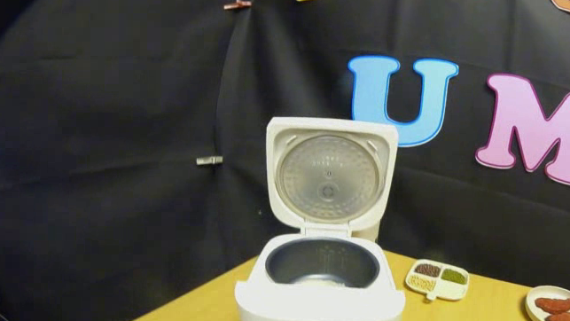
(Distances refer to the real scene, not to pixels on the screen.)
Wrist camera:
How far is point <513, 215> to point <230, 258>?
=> 1061mm
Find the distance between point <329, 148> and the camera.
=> 519mm
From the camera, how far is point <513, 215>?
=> 578mm
